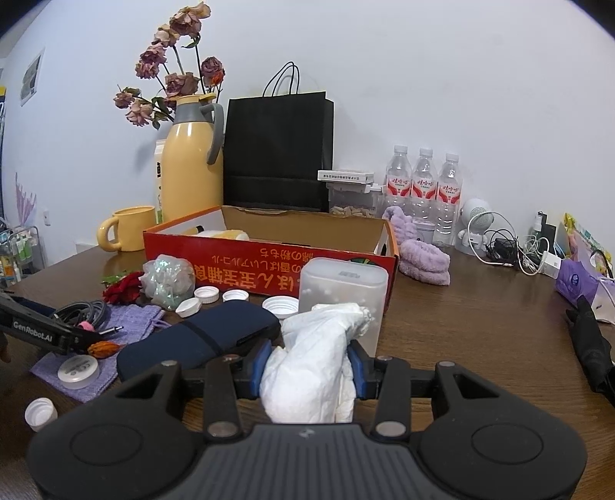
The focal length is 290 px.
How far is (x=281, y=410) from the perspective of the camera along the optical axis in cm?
9.2

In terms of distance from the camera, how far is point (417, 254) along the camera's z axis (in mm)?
403

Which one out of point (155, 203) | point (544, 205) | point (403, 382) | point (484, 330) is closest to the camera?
point (403, 382)

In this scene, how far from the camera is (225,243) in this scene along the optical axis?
0.31 m

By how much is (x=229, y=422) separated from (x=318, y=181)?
579mm

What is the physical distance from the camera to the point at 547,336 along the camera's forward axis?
0.869 feet

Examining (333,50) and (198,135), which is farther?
(333,50)

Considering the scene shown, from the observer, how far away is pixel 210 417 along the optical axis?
0.06 metres

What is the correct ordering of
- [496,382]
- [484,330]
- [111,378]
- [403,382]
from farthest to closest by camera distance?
[484,330]
[496,382]
[111,378]
[403,382]

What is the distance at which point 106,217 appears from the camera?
95.1 centimetres

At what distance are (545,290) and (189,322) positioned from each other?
58.2 centimetres

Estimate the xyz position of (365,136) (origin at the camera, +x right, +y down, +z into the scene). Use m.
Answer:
(0.141, -0.344, 0.628)

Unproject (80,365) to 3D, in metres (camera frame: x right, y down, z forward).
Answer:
(-0.188, 0.072, 0.172)

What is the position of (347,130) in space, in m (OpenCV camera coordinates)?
(0.097, -0.362, 0.634)

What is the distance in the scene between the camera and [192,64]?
64.9cm

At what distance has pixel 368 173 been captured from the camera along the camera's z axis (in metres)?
0.56

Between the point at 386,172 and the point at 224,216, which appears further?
the point at 386,172

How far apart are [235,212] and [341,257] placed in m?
0.32

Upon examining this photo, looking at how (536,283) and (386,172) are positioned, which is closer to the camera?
(536,283)

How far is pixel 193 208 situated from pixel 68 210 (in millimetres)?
1097

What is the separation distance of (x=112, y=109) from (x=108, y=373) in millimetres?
1113

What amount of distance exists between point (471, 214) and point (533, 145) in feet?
0.94

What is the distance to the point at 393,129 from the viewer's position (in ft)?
1.98
